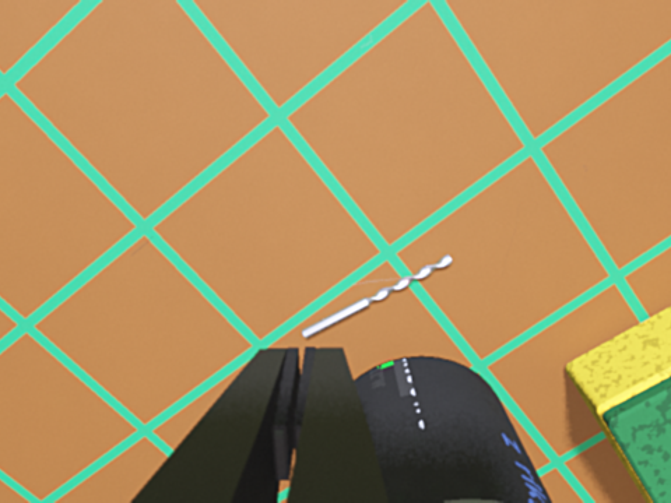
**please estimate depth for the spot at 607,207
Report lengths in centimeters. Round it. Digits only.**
17

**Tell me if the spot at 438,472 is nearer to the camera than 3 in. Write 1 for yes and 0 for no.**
0

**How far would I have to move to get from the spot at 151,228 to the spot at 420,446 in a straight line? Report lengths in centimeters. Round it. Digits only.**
10

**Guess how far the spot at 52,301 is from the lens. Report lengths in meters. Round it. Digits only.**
0.18

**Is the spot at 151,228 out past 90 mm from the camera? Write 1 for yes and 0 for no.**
1

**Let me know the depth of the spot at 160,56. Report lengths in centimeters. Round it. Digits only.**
16

